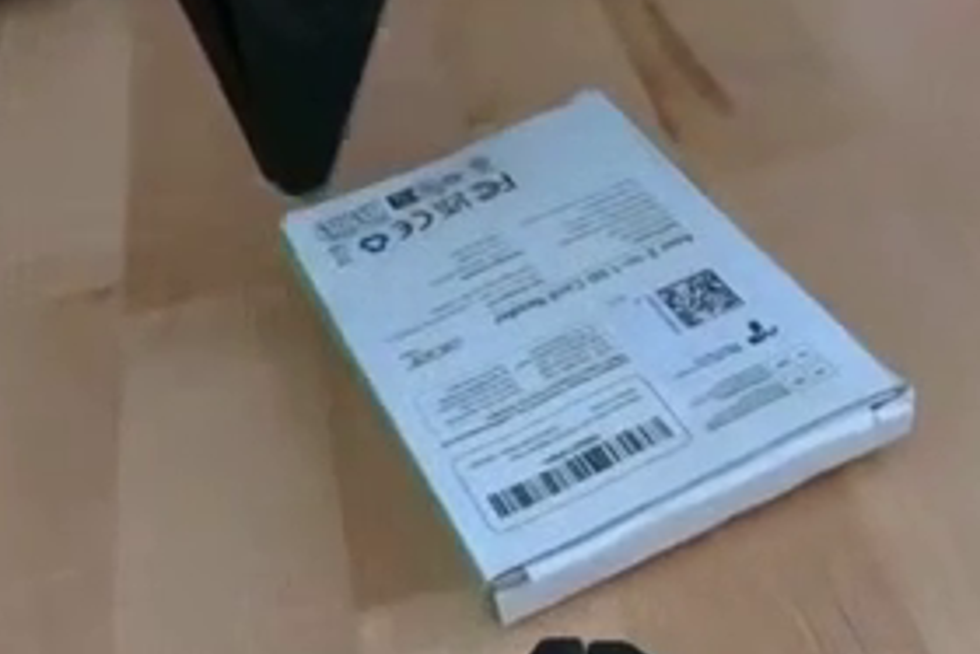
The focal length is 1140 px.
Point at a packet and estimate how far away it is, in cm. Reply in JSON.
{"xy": [586, 347], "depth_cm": 22.1}
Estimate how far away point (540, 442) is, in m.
0.208
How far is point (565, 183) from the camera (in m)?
0.252
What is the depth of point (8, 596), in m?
0.229
